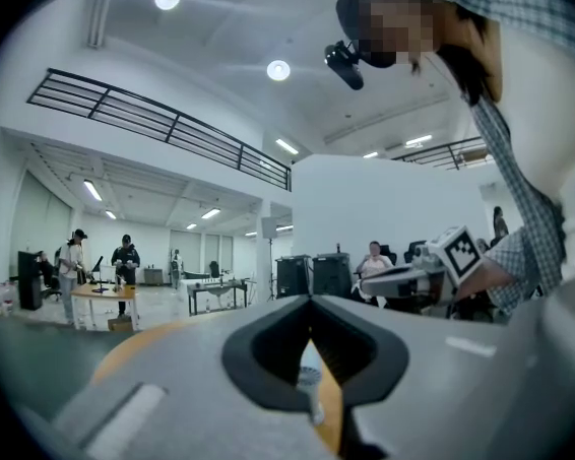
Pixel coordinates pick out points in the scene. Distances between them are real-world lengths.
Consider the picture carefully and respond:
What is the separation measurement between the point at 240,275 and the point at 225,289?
3.349 meters

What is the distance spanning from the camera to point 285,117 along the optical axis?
12.282ft

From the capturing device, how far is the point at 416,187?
1854 millimetres

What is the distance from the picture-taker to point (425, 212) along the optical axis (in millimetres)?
1743

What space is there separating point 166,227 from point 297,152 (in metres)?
5.162

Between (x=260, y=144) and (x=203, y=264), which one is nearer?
(x=260, y=144)

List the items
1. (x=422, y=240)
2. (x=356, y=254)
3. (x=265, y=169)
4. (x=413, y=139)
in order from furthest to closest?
(x=413, y=139), (x=265, y=169), (x=356, y=254), (x=422, y=240)

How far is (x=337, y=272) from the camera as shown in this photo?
6.590ft

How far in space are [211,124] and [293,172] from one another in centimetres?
210.4

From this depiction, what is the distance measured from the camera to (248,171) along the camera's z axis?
3.069 metres

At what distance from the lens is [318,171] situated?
10.336 feet

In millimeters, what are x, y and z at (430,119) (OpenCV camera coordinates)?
(4691, -3688, 3103)

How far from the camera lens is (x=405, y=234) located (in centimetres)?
190.6

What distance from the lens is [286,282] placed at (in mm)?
2492

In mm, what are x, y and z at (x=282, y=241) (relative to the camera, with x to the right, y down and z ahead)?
(-174, 422, 5758)

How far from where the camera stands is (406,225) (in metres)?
1.908

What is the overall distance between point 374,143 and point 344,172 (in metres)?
3.735

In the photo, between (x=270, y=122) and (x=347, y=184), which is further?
(x=270, y=122)

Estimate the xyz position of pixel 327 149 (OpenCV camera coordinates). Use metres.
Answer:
(1.475, -3.024, 5.194)

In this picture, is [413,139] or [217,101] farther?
[413,139]

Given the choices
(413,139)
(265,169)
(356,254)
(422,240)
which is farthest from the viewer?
(413,139)

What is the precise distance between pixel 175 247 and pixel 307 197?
15.574 feet

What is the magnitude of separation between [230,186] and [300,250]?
1822 mm
